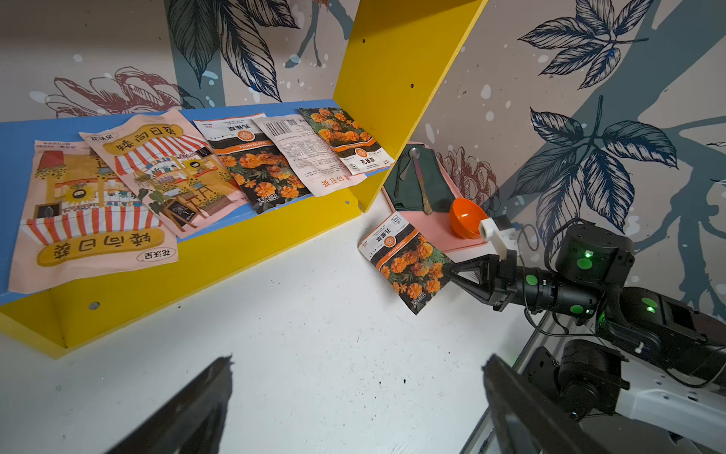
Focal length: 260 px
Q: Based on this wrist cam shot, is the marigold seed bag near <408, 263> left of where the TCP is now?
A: No.
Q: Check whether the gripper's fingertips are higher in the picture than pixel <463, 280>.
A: No.
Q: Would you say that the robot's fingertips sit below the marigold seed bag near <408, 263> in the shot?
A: Yes.
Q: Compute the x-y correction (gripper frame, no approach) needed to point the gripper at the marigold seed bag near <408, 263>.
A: Right 9.3 centimetres; down 19.3 centimetres.
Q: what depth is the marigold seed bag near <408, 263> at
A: 47.9 centimetres.
